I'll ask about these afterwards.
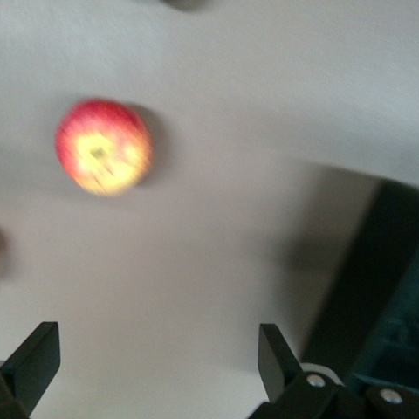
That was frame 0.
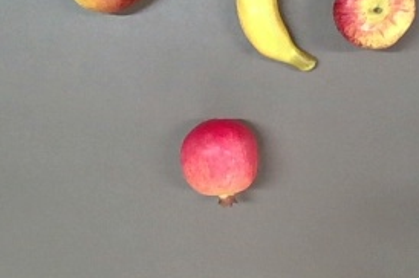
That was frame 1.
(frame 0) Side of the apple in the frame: left.
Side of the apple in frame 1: right.
